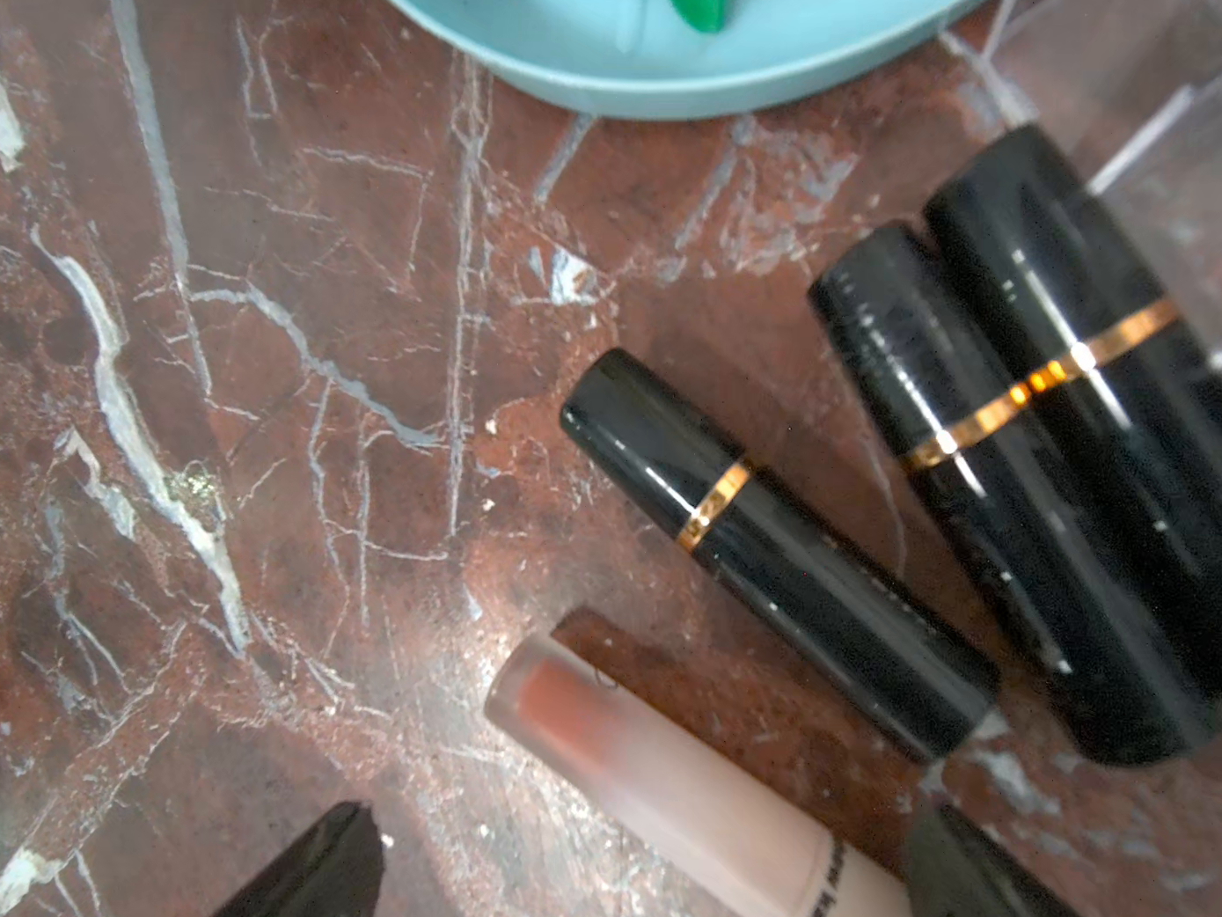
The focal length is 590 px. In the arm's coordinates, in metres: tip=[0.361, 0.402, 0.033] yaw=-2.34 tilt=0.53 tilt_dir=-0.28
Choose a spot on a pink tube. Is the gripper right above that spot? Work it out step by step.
Pink tube: pixel (682, 799)
Where the gripper would land: (650, 812)
Error right in the image ≈ 0.005 m
Error up in the image ≈ 0.002 m
Image right, in the arm's axes = (cos(yaw), sin(yaw)) = (cos(-2.34), sin(-2.34)) = (-0.696, -0.718)
Image up, in the arm's axes = (-sin(yaw), cos(yaw)) = (0.718, -0.696)
Move = error right · image right + error up · image up = 0.005 · (-0.696, -0.718) + 0.002 · (0.718, -0.696) = (-0.002, -0.005) m
New position = tip + move = (0.361, 0.402) + (-0.002, -0.005) = (0.359, 0.397) m
Length of the move = √((-0.002)² + (-0.005)²) = 0.005 m
Lined up (within 0.02 m)? 0.005 < 0.02, so yes
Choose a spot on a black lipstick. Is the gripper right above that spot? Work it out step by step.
Black lipstick: pixel (776, 553)
Where the gripper would land: (650, 812)
Error right in the image ≈ 0.020 m
Error up in the image ≈ 0.041 m
Image right, in the arm's axes = (cos(yaw), sin(yaw)) = (cos(-2.34), sin(-2.34)) = (-0.696, -0.718)
Image up, in the arm's axes = (-sin(yaw), cos(yaw)) = (0.718, -0.696)
Move = error right · image right + error up · image up = 0.020 · (-0.696, -0.718) + 0.041 · (0.718, -0.696) = (0.016, -0.043) m
New position = tip + move = (0.361, 0.402) + (0.016, -0.043) = (0.377, 0.359) m
Length of the move = √(0.016² + (-0.043)²) = 0.046 m
Lined up (within 0.02 m)? 0.046 ≥ 0.02, so no
